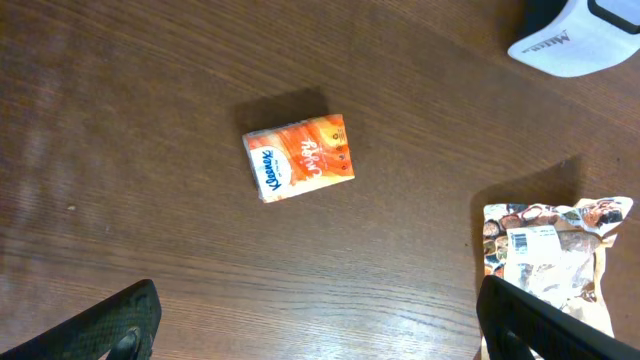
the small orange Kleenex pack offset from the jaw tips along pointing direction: 155 millimeters.
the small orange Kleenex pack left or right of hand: Left.
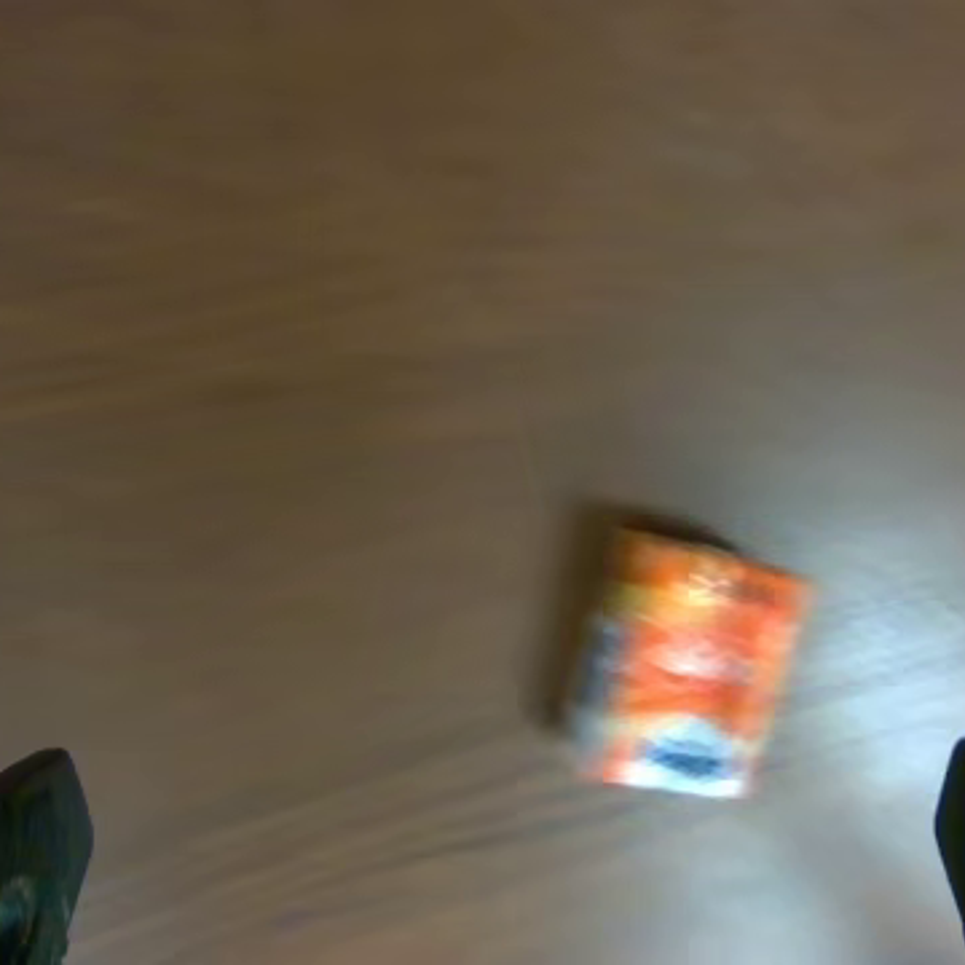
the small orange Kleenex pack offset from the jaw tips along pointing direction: 142 millimeters.
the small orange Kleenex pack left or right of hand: Right.
